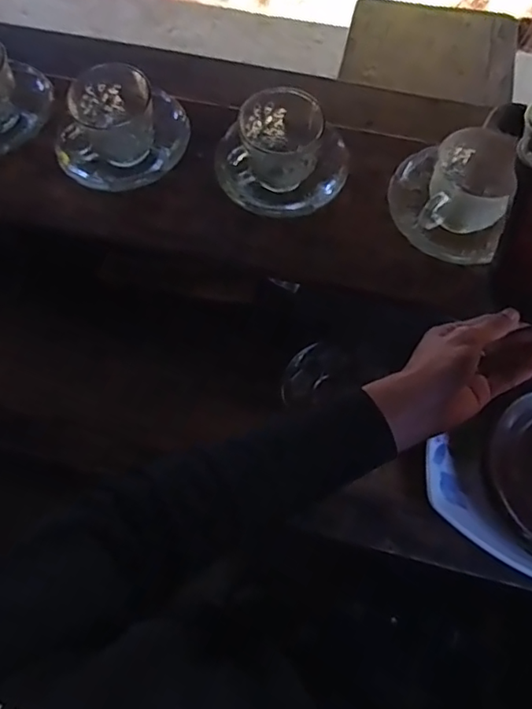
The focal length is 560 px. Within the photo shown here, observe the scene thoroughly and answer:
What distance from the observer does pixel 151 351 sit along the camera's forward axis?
0.633m

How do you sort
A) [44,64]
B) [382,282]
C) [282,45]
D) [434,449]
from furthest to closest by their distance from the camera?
[282,45]
[44,64]
[434,449]
[382,282]

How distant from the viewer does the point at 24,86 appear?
0.604 meters

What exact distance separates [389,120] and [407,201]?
0.328m

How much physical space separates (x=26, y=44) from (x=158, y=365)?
0.601m

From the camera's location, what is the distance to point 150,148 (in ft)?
1.940

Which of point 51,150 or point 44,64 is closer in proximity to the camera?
point 51,150

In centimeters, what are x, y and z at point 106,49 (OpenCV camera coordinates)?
(-25.5, -48.6, 87.8)

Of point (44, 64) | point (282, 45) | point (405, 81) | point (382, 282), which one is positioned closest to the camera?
point (382, 282)

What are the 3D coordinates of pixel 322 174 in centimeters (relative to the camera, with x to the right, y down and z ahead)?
(5.9, -18.9, 58.2)

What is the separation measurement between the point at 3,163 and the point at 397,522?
22.56 inches

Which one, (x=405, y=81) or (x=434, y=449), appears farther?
(x=405, y=81)

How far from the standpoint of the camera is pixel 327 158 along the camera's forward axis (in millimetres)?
581

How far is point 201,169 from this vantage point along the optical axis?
57.4 cm

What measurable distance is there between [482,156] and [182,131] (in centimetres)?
30.1

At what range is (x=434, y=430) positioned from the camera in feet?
1.452

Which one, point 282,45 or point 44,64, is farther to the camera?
point 282,45

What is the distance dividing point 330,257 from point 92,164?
26.7 cm

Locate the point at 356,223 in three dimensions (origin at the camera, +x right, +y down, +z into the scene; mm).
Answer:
(92, -133, 563)

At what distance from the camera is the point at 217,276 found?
2.079 feet

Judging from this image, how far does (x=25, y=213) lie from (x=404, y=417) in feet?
1.481

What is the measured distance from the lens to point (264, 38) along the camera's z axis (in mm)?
2048

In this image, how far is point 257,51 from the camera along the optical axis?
208.2 centimetres
